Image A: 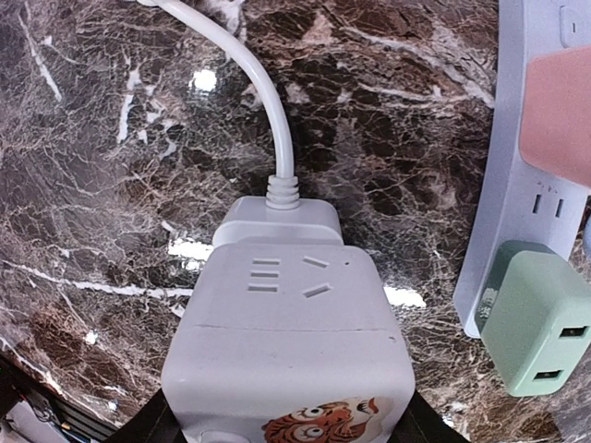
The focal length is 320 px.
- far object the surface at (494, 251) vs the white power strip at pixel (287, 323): The surface at (494, 251).
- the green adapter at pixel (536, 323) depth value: 7.0 cm.
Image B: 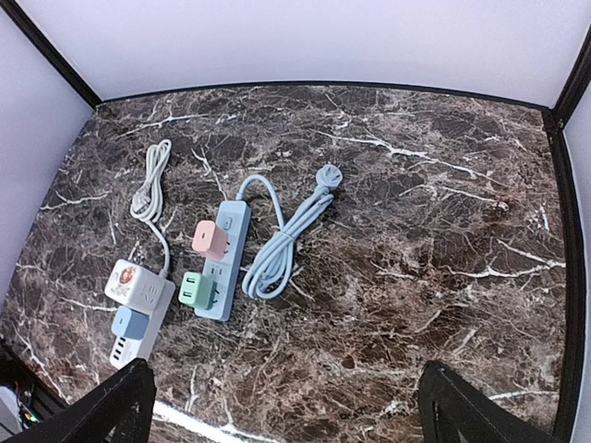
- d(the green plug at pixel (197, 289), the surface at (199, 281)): 1.1 cm.
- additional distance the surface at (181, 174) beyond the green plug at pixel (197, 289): 18.6 cm.
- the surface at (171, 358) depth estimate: 41.0 cm.
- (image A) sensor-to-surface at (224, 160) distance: 14.0 cm.
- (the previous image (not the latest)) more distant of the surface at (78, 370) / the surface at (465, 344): The surface at (78, 370).
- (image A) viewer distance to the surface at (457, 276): 14.0 cm.
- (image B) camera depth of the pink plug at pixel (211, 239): 39.6 cm.
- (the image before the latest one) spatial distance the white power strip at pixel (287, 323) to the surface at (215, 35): 11.3 cm.
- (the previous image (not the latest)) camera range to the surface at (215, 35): 11.3 cm.
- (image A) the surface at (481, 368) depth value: 15.6 cm.
